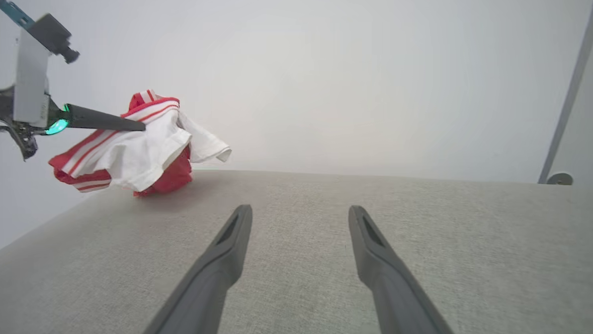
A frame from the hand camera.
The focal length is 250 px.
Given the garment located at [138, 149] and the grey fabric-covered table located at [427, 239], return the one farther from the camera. the garment
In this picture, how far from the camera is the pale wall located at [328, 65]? ~51.3 cm
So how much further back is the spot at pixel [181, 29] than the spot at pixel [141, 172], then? ~26.1 cm
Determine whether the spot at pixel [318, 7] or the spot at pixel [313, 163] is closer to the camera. the spot at pixel [318, 7]
